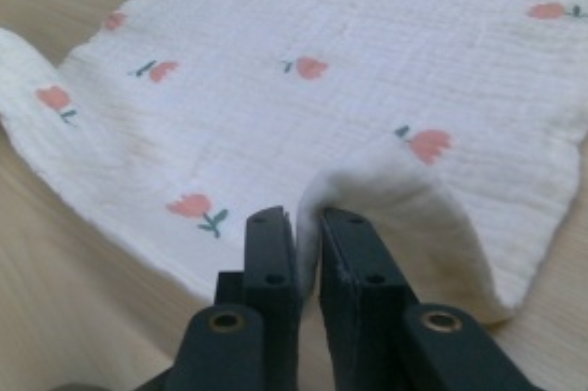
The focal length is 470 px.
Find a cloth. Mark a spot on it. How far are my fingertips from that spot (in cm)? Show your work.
Where the fingertips would meet: pixel (300, 245), depth ≈ 11.2 cm
Cloth: pixel (379, 87), depth ≈ 21.2 cm
Ahead = object depth − fingertip depth = 21.2 − 11.2 = 10.0 cm
Right of the fingertips ≈ 4.4 cm
Down from the fingertips ≈ -6.5 cm
Total distance = √(ahead² + right² + down²) = √(10.0² + 4.4² + (-6.5)²) = 12.7 cm
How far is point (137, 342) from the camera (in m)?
0.163
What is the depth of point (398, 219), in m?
0.112
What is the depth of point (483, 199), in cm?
16.5
